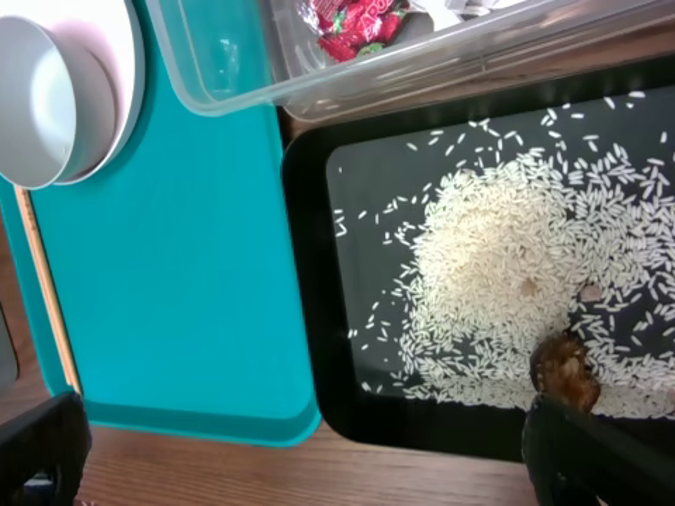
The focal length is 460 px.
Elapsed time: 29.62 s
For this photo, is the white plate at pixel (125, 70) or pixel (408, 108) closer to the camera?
Pixel (408, 108)
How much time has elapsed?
The elapsed time is 29.62 seconds.
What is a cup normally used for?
A cup is normally used for holding drinks.
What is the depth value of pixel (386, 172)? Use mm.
Roughly 275 mm
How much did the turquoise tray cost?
Can't tell from the photo.
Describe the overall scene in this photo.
A turquoise tray and a black tray sit side by side on a wooden surface, with a clear plastic container holding red-wrapped items above them. The turquoise tray holds a white cup, a white plate and a thin wooden stick, while the black one has white rice-like grains scattered across it and a brown object among them. Dark gripper fingers show at the bottom edge.
